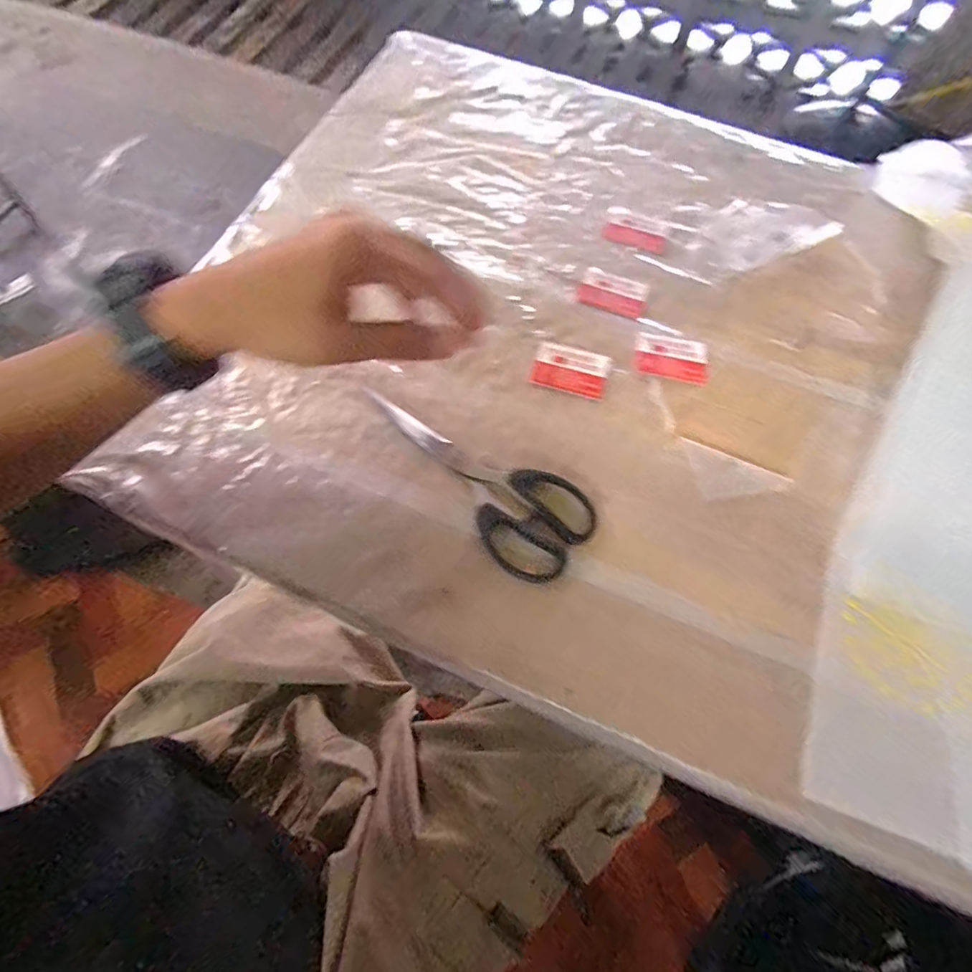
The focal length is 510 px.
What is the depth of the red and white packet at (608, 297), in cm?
40.4
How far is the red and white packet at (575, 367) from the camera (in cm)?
37.0
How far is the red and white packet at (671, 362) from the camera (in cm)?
37.6
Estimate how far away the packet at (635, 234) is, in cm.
43.0
